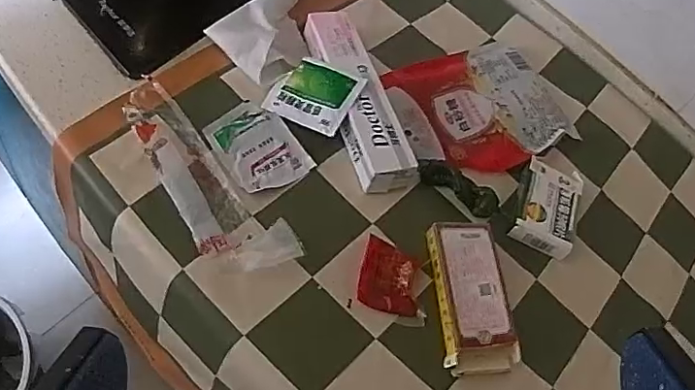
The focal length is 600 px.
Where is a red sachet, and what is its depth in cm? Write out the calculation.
Pixel: (388, 278)
Endpoints: (385, 314), (399, 249)
Size in the image = sqrt((399 - 385)^2 + (314 - 249)^2) = 66 px
Actual size ≈ 5.9 cm
Depth = focal length * actual size / size in the image = 600 * 5.9 / 66 = 53.6 cm
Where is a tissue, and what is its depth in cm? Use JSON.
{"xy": [257, 36], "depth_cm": 60.3}
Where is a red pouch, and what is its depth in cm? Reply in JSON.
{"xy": [456, 113], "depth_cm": 63.1}
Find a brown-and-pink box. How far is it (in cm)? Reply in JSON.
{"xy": [471, 298], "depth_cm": 51.4}
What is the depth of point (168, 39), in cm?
59.3
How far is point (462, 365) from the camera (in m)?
0.482
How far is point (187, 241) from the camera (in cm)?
48.9
